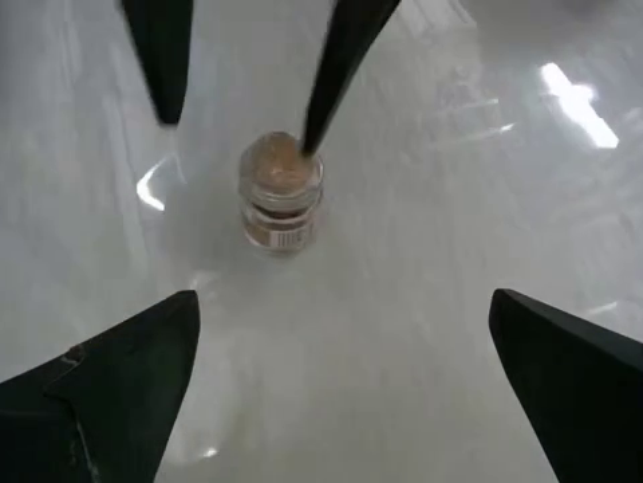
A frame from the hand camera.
[request] Give me the width of the tan-topped jar, please. Use cm.
[reply] From the image, the width of the tan-topped jar is estimated at 3.6 centimetres.
[request] distance from camera to the tan-topped jar? Use cm.
[reply] The picture puts the tan-topped jar at a depth of 18.3 centimetres.
